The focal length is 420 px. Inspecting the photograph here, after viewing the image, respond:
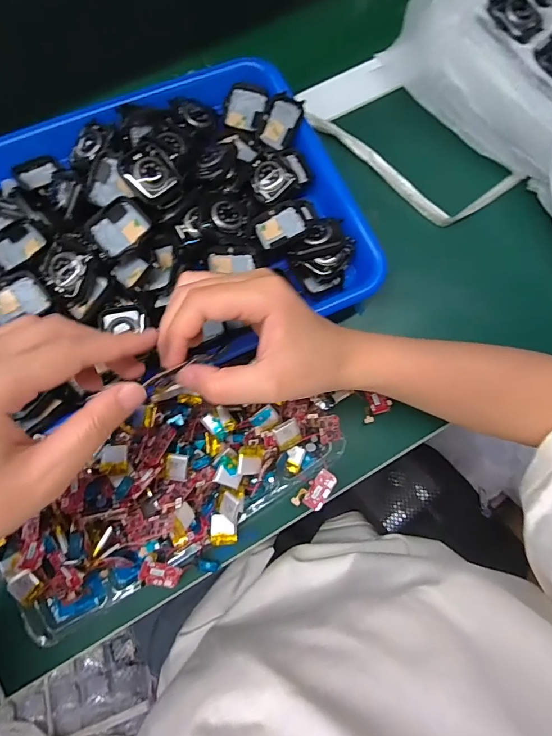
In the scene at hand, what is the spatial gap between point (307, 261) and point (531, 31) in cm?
26.3

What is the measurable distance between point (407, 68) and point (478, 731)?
0.47m

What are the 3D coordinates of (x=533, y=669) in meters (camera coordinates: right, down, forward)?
(0.120, 0.141, 0.205)

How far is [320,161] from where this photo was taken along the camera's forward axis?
35.1cm

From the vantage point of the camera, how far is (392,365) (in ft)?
0.89

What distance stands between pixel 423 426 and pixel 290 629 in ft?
0.58

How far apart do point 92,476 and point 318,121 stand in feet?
1.18

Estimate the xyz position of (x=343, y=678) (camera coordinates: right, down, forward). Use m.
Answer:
(0.037, 0.172, 0.239)

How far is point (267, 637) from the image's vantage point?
0.30 m

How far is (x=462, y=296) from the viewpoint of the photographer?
0.47 metres

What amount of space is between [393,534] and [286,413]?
20.7 centimetres

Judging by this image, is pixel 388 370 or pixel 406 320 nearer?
pixel 388 370

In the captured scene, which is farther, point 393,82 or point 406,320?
point 406,320

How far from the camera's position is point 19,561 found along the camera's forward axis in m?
0.29

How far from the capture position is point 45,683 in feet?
2.50

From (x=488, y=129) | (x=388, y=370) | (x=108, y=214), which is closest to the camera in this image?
(x=388, y=370)

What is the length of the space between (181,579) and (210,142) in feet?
1.14

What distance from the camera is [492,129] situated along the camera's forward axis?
1.230ft

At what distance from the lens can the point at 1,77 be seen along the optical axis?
611mm

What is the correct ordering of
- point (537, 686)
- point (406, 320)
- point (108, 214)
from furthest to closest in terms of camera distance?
point (406, 320), point (108, 214), point (537, 686)

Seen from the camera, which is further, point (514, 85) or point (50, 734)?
point (50, 734)

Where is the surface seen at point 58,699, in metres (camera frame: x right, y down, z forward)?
(-0.388, 0.589, 0.755)

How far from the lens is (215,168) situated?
1.056 feet
